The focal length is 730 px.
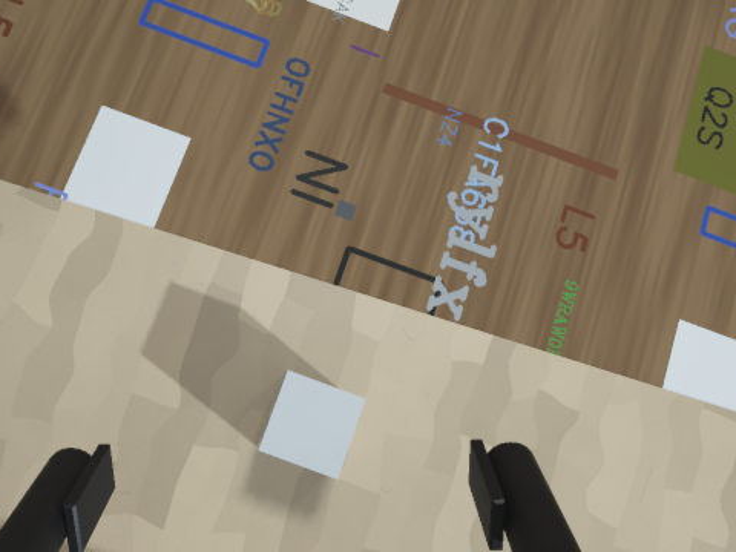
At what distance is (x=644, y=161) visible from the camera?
250 mm

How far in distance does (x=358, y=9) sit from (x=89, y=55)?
8.8cm

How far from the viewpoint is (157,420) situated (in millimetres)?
208

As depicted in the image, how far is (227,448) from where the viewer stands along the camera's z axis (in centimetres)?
21.0

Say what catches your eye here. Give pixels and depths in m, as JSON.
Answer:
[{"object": "cube", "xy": [310, 423], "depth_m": 0.193}]

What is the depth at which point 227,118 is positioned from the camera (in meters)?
0.228

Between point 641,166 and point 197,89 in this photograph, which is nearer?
point 197,89

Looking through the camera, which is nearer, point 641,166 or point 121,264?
point 121,264

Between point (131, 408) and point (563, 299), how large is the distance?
0.137 metres

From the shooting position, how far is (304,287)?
8.74 inches

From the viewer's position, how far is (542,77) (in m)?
0.249

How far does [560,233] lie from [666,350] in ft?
0.162

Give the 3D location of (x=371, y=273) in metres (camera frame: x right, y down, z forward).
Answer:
(0.001, -0.001, 0.227)

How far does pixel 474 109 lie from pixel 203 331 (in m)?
0.114

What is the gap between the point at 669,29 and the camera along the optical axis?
261 millimetres

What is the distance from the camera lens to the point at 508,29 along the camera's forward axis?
25.0 centimetres

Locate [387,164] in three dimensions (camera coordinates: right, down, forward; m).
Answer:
(0.006, -0.036, 0.234)
